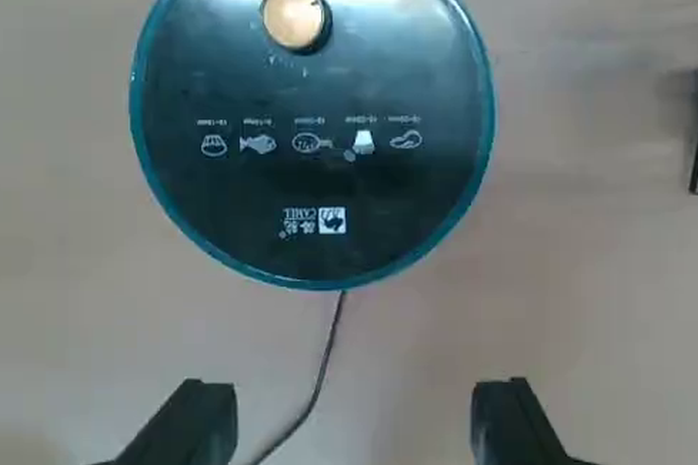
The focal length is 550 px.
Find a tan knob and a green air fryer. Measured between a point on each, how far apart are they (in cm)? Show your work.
Tan knob: pixel (294, 17), depth ≈ 28.2 cm
Green air fryer: pixel (313, 103), depth ≈ 31.1 cm
Offset across the image ≈ 3.8 cm
Depth offset = 31.1 − 28.2 = 2.9 cm
Straight-line distance = √(offset across the image² + depth offset²) = √(3.8² + 2.9²) = 4.8 cm
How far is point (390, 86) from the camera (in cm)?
31.0
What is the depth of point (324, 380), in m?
0.650
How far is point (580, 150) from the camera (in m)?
0.582
